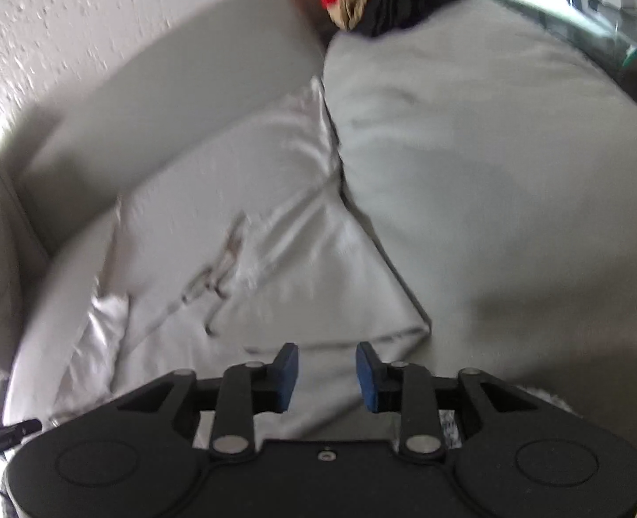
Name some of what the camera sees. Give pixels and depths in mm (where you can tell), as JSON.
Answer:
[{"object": "glass table", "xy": [608, 24]}, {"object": "shirt", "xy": [251, 241], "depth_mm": 302}]

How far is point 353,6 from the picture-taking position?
36.1 centimetres

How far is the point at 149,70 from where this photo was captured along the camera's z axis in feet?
1.617

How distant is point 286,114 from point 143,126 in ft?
1.019

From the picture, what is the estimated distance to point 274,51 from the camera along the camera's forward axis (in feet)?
1.549

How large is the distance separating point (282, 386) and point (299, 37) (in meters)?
0.551

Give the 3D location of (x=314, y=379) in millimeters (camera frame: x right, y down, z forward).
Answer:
(-3, 73, 191)

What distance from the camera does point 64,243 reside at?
0.673 metres

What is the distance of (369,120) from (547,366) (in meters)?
0.265

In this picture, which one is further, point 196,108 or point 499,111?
point 196,108

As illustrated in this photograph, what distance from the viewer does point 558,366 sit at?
0.408ft

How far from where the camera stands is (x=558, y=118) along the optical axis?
165 mm

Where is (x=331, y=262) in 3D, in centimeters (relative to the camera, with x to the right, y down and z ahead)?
(0.9, 0.2, 24.7)

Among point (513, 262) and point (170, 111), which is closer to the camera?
point (513, 262)

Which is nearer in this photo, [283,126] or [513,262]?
[513,262]

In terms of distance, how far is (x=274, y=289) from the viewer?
252mm

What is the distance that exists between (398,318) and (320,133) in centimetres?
29.0

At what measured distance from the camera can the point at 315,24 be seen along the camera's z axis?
461 mm
